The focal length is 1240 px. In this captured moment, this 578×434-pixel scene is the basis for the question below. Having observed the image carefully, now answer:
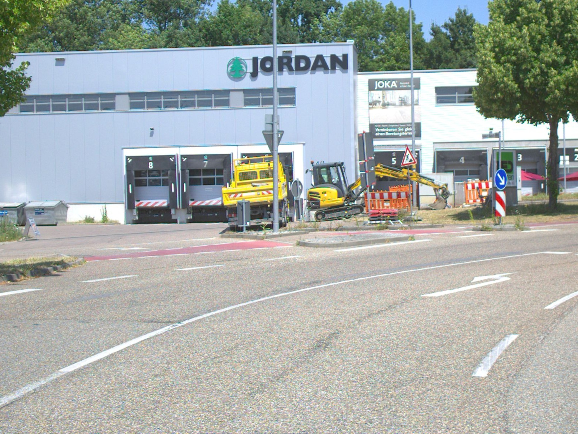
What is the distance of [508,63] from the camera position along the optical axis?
43631mm

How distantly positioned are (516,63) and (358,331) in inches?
1234

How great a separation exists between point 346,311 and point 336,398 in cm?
619

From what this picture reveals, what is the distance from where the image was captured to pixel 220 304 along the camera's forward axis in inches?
640

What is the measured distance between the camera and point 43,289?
59.8 ft

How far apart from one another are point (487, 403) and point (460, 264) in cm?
1460

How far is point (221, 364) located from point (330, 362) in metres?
0.95

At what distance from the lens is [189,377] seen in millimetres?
10030

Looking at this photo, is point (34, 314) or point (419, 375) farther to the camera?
point (34, 314)

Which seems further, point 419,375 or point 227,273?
point 227,273

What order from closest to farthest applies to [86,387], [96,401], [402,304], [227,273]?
[96,401] → [86,387] → [402,304] → [227,273]

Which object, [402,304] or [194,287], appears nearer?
[402,304]

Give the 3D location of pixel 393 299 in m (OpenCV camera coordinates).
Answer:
(1.42, 1.12, 16.93)

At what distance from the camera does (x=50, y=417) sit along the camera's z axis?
8.29m

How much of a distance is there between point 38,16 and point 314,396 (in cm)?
1247

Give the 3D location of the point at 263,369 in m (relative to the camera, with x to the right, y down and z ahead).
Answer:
(-0.22, 1.29, 10.53)

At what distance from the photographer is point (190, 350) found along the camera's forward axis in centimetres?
1170

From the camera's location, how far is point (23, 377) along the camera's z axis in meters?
10.1

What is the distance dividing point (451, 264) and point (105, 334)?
11383 millimetres

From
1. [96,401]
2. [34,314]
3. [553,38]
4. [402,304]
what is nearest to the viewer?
[96,401]

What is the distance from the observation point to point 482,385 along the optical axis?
960cm

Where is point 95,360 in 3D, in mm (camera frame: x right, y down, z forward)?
(-1725, 1269, 11042)

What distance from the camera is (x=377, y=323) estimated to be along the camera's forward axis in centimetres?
1388
